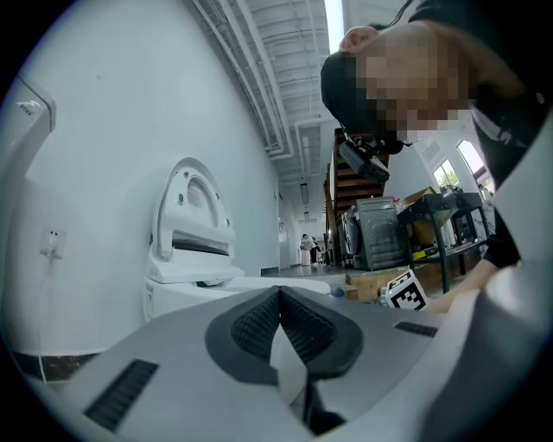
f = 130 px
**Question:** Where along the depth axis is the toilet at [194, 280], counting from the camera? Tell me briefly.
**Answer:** About 0.34 metres.

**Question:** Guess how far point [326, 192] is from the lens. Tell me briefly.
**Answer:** Estimated at 3.42 metres.

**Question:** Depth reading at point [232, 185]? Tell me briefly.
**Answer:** 1.14 metres, roughly.

